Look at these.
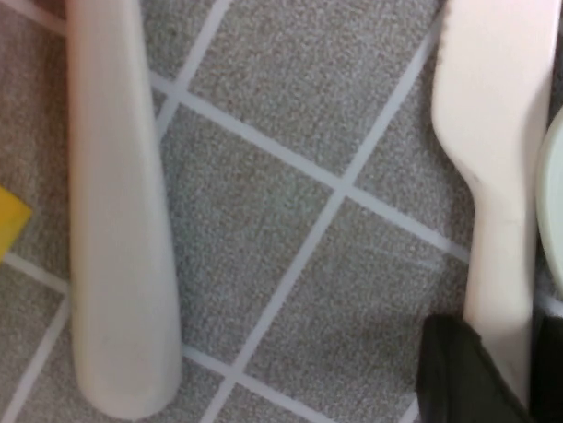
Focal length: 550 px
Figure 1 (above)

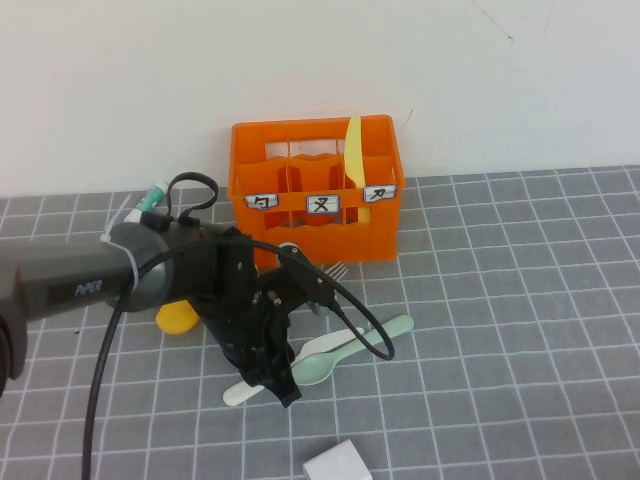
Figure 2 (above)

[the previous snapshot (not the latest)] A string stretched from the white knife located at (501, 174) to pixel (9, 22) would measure 4.2 inches.
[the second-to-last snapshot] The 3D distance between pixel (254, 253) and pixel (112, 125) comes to 1.6 inches.
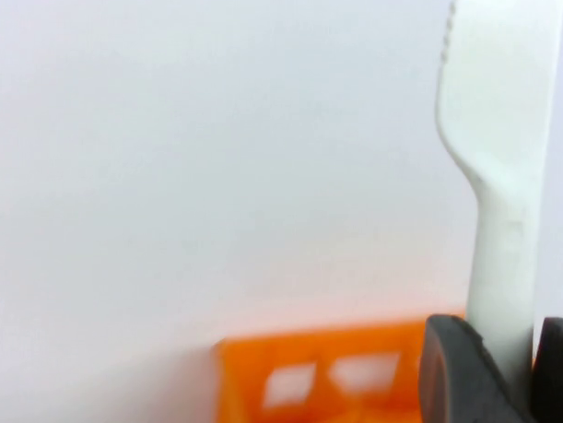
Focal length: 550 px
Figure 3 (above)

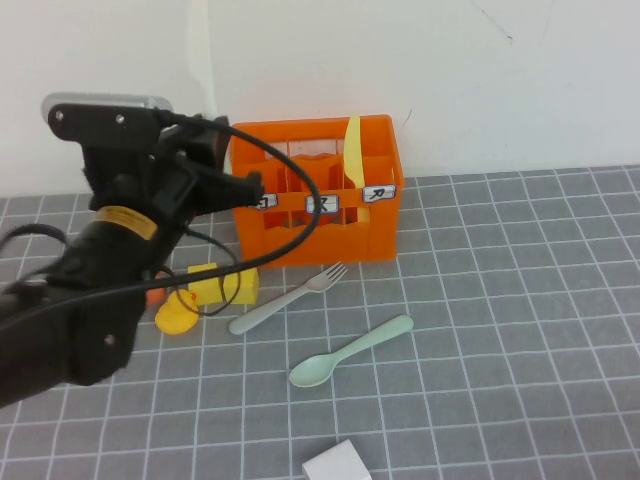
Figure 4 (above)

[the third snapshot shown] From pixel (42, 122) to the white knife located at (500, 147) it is 11.2 inches.
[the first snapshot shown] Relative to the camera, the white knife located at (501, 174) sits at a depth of 4.5 inches.
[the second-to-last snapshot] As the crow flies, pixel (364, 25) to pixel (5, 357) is 12.8 inches.
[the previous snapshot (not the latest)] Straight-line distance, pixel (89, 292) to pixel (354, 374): 8.1 inches.
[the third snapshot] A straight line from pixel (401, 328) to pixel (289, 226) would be 4.7 inches long.
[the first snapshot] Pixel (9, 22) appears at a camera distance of 4.6 inches.
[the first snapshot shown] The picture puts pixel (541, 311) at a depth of 4.8 inches.
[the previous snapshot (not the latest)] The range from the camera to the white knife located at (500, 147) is 4.7 inches.
